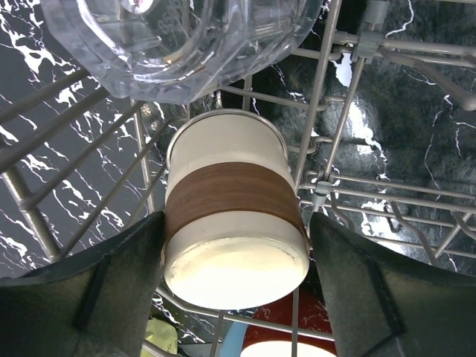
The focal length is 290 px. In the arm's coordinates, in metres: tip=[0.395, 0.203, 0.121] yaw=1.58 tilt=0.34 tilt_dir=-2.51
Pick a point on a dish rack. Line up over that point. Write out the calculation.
Dish rack: pixel (454, 52)
Spot straight below the gripper: (237, 219)
Gap right in the image ~ 0.100 m
Gap up in the image ~ 0.071 m
Image right, in the arm's axes = (cos(yaw), sin(yaw)) = (cos(1.58), sin(1.58)) = (-0.009, 1.000)
Image up, in the arm's axes = (-sin(yaw), cos(yaw)) = (-1.000, -0.009)
Move = gap right * image right + gap up * image up = 0.100 * (-0.009, 1.000) + 0.071 * (-1.000, -0.009) = (-0.072, 0.099) m
Target = tip + move = (0.395, 0.203) + (-0.072, 0.099) = (0.323, 0.302) m
Distance to move = sqrt((-0.072)**2 + 0.099**2) = 0.122 m
Already lined up (within 0.02 m)? 0.122 >= 0.02, so no
